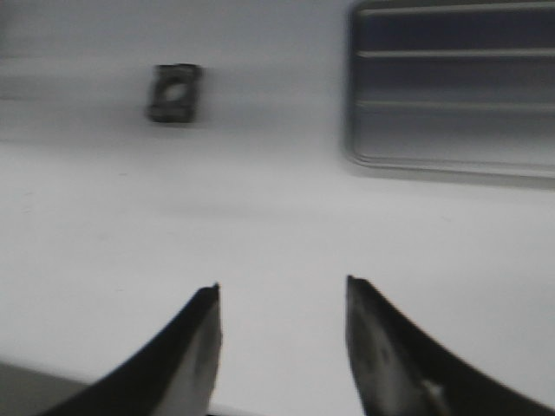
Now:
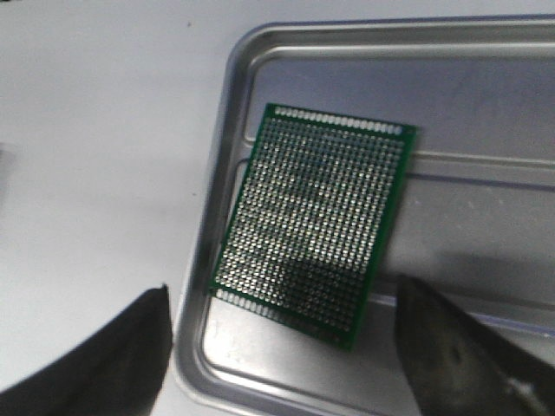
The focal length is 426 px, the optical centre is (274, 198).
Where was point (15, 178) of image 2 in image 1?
[224, 85]
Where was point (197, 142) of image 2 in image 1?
[342, 60]
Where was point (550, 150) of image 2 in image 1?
[521, 51]
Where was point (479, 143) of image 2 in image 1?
[490, 50]
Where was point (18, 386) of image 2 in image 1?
on the gripper
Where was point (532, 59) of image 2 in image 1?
[510, 17]
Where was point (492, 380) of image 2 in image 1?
on the gripper
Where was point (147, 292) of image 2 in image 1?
on the gripper
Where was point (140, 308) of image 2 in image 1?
on the gripper
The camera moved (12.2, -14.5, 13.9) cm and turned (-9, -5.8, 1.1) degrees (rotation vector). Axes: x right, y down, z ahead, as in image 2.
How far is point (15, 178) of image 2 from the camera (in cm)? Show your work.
Match in image 1: (224, 85)
Lens distortion: small
With the camera's turn undone = (224, 85) rotated by (9, 5.8, -1.1) degrees = (263, 11)
Parallax in x = 263 - 15 = 248 px
Pixels from centre = 263 - 274 = -11 px
Depth = (focal length * move right - pixels from centre * move ahead) / parallax = (426 * 12.2 - (-11) * 13.9) / 248 = (5197.2 - (-152.9)) / 248 = 5350.1 / 248 = 21.6 cm
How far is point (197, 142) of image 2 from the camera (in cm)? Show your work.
Match in image 1: (342, 60)
Lens distortion: small
With the camera's turn undone = (342, 60) rotated by (9, 5.8, -1.1) degrees = (390, -25)
Parallax in x = 390 - 197 = 193 px
Pixels from centre = 390 - 274 = 116 px
Depth = (focal length * move right - pixels from centre * move ahead) / parallax = (426 * 12.2 - 116 * 13.9) / 193 = (5197.2 - 1612.4) / 193 = 3584.8 / 193 = 18.6 cm
